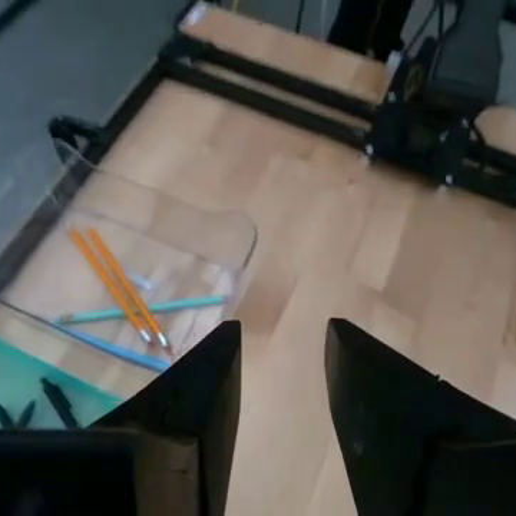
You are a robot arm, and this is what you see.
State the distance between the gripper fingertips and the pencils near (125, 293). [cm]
Approx. 42.2 centimeters
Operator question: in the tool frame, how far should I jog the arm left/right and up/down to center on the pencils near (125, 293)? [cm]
14.1 centimeters to the left and 14.9 centimeters down
